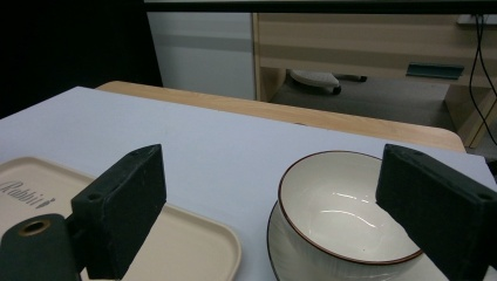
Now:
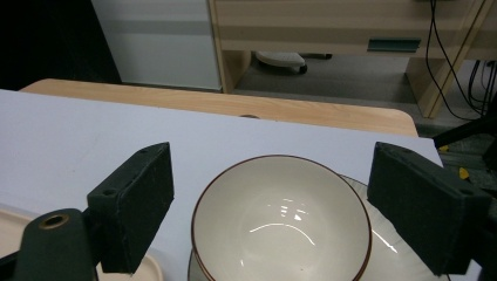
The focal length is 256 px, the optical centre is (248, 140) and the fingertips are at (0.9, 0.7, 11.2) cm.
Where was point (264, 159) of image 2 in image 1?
[333, 153]
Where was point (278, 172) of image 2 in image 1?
[344, 165]
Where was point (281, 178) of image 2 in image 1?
[346, 171]
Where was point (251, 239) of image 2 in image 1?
[317, 222]
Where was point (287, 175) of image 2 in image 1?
[352, 168]
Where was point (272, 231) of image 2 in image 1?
[336, 217]
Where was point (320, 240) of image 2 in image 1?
[380, 228]
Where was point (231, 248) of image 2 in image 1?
[302, 227]
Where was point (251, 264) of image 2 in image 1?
[319, 241]
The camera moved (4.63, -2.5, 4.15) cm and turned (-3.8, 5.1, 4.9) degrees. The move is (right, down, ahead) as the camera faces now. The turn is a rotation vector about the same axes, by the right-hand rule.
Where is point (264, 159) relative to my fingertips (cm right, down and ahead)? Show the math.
In image 1: (333, 153)
Lens distortion: small
With the camera's turn undone = (333, 153) rotated by (3.8, -5.1, -4.9) degrees = (308, 130)
Shift in x = 308 - 264 = 44 px
Pixels from centre = 308 - 248 = 60 px
Depth = (focal length * move right - pixels from centre * move ahead) / shift = (256 * 4.63 - 60 * 4.15) / 44 = (1185.28 - 249) / 44 = 936.28 / 44 = 21.3 cm
Right of the camera = (x - centre x) * depth / focal length = (264 - 248) * 21.3 / 256 = 1.3 cm
Down from the camera = (y - centre y) * depth / focal length = (159 - 140) * 21.3 / 256 = 1.6 cm
From the fingertips = (right, down, depth) - fingertips = (1.3, 1.6, 21.3) - (0.9, 0.7, 11.2) = (0.4, 0.9, 10.1) cm
Is that point where the fingertips would close? no
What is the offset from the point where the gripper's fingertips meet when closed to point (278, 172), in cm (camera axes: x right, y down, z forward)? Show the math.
In image 1: (344, 165)
Lens distortion: small
With the camera's turn undone = (344, 165) rotated by (3.8, -5.1, -4.9) degrees = (320, 140)
Shift in x = 320 - 278 = 42 px
Pixels from centre = 320 - 248 = 72 px
Depth = (focal length * move right - pixels from centre * move ahead) / shift = (256 * 4.63 - 72 * 4.15) / 42 = (1185.28 - 298.8) / 42 = 886.48 / 42 = 21.1 cm
Right of the camera = (x - centre x) * depth / focal length = (278 - 248) * 21.1 / 256 = 2.5 cm
Down from the camera = (y - centre y) * depth / focal length = (172 - 140) * 21.1 / 256 = 2.6 cm
From the fingertips = (right, down, depth) - fingertips = (2.5, 2.6, 21.1) - (0.9, 0.7, 11.2) = (1.6, 1.9, 9.9) cm
Is that point where the fingertips would close? no
